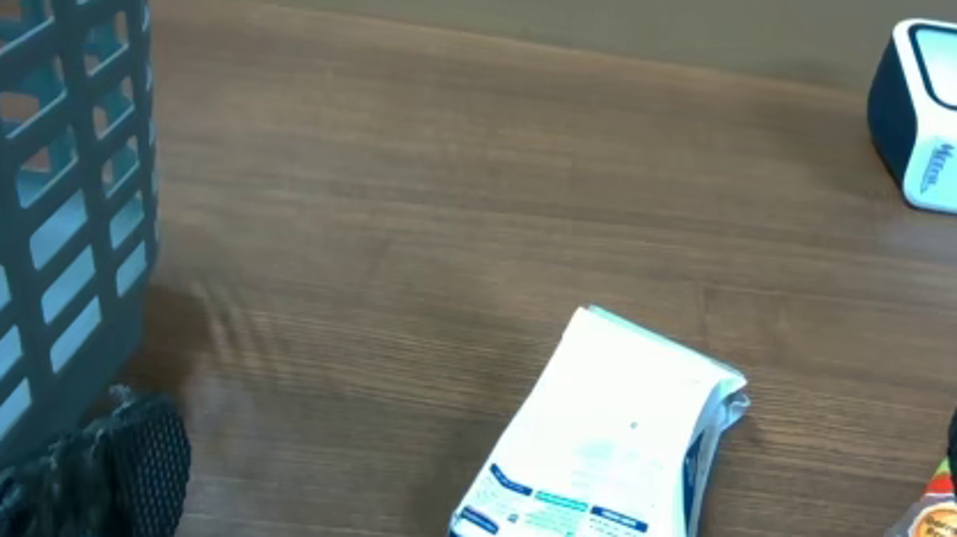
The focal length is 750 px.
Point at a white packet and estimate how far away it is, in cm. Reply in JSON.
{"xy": [584, 499], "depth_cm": 25.1}
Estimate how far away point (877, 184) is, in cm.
50.0
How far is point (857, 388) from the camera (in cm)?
34.2
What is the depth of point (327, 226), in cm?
39.1
